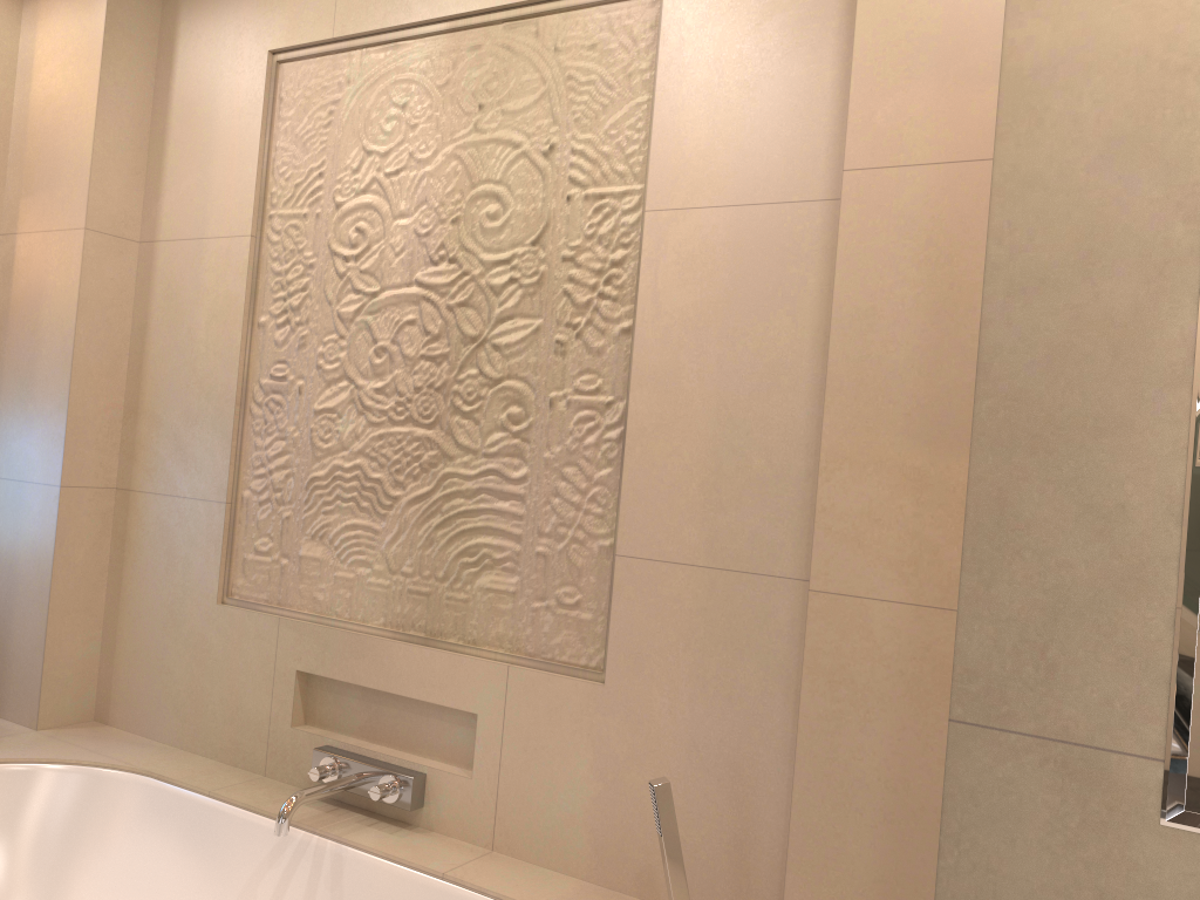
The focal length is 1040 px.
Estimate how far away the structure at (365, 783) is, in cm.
207.4
